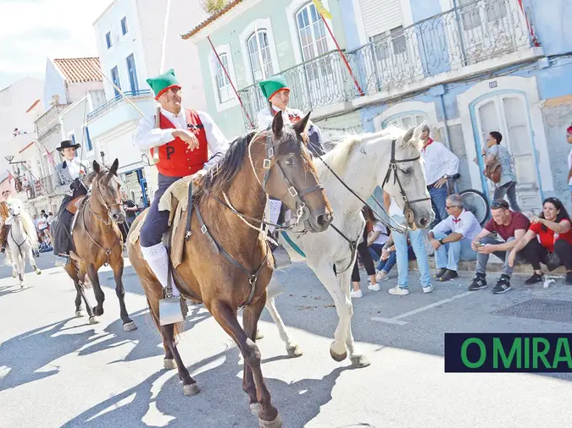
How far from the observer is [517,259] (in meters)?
8.04

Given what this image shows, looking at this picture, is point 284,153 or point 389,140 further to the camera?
point 389,140

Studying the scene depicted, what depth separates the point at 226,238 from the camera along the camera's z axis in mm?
4401

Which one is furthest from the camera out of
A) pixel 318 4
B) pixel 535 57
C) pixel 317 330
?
pixel 318 4

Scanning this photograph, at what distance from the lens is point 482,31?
35.7 feet

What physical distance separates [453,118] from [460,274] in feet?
12.6

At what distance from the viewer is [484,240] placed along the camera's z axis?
27.0ft

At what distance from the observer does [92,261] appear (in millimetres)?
8841

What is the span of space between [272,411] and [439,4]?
32.3ft

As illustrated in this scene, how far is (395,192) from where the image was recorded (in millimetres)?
5754

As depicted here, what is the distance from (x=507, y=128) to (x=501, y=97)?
0.57 m

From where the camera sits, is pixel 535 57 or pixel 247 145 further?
pixel 535 57

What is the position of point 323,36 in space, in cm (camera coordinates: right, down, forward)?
(94, -448, 1464)

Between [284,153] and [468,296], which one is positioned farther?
[468,296]

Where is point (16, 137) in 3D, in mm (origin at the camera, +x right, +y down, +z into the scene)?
(-23019, -6548, 49447)

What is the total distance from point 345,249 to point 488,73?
6.68m

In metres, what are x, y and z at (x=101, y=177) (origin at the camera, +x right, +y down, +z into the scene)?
(-2.60, -0.52, 8.14)

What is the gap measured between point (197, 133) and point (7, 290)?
37.9ft

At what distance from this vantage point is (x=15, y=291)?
14.3m

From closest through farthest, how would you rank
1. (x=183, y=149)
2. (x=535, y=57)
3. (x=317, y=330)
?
1. (x=183, y=149)
2. (x=317, y=330)
3. (x=535, y=57)

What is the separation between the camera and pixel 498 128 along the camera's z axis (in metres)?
10.9

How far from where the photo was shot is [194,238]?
4.65 m

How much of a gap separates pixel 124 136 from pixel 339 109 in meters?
16.1
